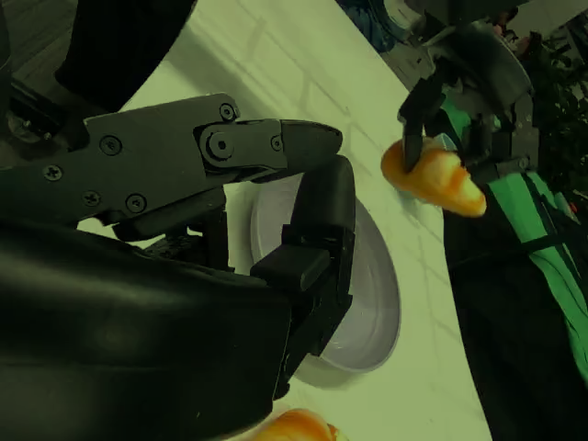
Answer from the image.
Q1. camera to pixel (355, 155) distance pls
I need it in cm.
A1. About 49.5 cm.

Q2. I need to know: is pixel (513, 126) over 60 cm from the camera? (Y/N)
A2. N.

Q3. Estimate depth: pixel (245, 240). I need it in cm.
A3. About 28.9 cm.

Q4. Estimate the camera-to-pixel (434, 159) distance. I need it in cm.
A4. About 29.1 cm.

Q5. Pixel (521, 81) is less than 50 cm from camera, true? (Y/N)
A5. Y.

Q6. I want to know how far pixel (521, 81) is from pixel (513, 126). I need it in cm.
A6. About 3.0 cm.

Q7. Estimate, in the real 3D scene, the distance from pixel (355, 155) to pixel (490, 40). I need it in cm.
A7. About 25.7 cm.

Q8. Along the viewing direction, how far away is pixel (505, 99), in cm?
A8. About 24.5 cm.

